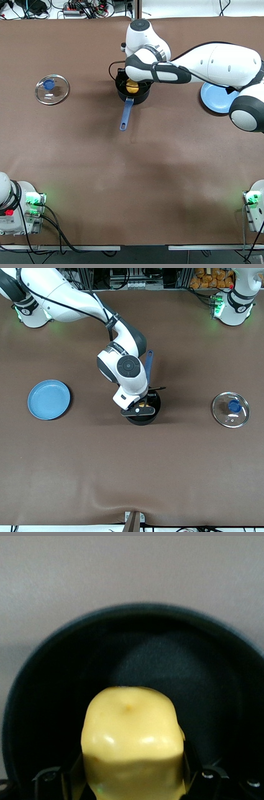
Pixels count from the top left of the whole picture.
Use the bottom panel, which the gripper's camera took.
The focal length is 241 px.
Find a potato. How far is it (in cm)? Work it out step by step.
Pixel: (133, 746)
Edge pixels: (83, 755), (183, 745)
Size in the image = √((183 - 83)² + (755 - 745)²) = 100 px
Actual size ≈ 5.8 cm
Distance = focal length · actual size / size in the image = 241 · 5.8 / 100 = 14.0 cm
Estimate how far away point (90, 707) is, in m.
0.149
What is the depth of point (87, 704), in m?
0.211
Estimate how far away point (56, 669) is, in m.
0.165
